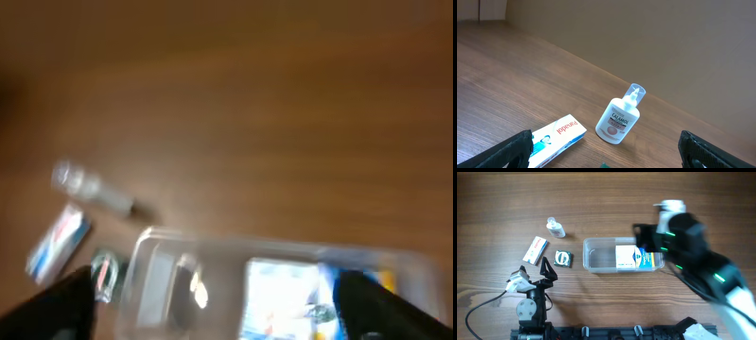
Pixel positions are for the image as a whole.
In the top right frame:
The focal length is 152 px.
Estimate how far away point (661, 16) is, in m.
0.505
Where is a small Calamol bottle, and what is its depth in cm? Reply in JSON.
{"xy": [620, 118], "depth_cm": 28.7}
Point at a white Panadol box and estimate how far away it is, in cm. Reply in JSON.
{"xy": [557, 138], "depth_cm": 24.5}
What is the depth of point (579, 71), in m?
0.532
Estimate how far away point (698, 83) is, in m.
0.574
